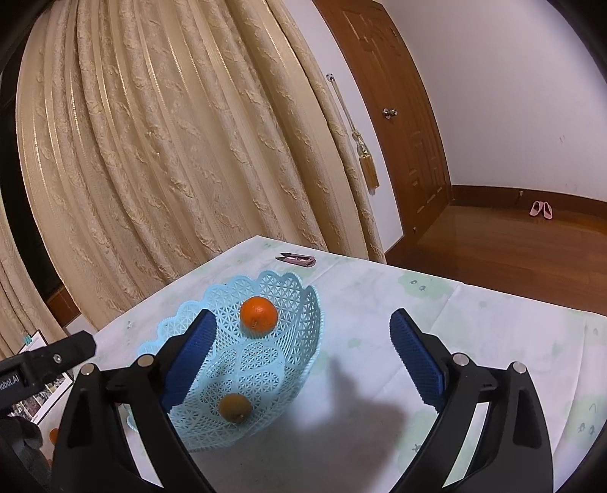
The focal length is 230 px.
Input: Which is at less depth: pixel (447, 99) or pixel (124, 173)? Use a full sentence.
Output: In the depth comparison of pixel (447, 99) and pixel (124, 173), the closer one is pixel (124, 173).
Input: For this image, determine the depth of pixel (199, 70). Use a full sentence.
Output: Pixel (199, 70) sits 56.0 centimeters from the camera.
Input: Can you tell me which is farther away, pixel (470, 216) or pixel (332, 267)? Use a full sentence.
Output: In this photo, of pixel (470, 216) and pixel (332, 267), the more distant one is pixel (470, 216).
